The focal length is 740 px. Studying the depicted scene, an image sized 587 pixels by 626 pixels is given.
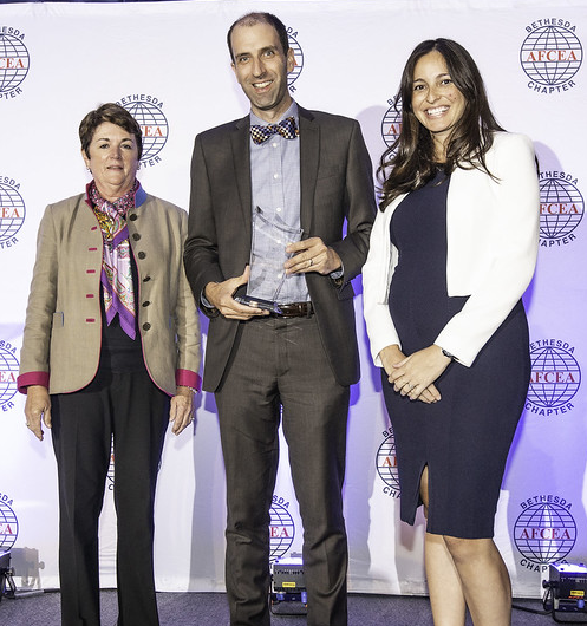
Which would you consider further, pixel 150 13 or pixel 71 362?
pixel 150 13

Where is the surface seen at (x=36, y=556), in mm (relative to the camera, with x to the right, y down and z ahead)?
(-1194, 1131, 3403)

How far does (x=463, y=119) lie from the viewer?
2.05 m

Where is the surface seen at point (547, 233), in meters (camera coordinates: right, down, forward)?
(1.13, -0.36, 3.35)

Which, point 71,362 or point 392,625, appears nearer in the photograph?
point 71,362

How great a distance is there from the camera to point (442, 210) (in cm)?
201

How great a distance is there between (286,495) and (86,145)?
5.94 ft

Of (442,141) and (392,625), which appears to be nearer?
(442,141)

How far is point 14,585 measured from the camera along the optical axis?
10.8ft

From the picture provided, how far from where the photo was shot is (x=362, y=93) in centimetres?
339

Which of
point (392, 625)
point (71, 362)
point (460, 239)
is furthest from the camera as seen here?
point (392, 625)

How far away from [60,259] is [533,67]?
2.22 meters

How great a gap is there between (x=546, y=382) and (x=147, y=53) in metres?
2.35

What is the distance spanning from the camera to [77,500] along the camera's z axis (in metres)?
2.40

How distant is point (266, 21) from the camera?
232 centimetres

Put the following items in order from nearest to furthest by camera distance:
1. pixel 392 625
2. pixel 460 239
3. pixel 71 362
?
pixel 460 239 < pixel 71 362 < pixel 392 625

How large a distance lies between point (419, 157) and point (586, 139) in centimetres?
153

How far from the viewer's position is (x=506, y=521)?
3346 millimetres

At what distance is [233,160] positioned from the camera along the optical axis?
2.39 metres

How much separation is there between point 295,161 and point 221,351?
0.64m

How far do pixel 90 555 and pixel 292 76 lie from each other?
2230mm

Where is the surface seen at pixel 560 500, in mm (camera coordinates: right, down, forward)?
(1192, 836, 3311)

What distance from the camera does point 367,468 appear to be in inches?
134
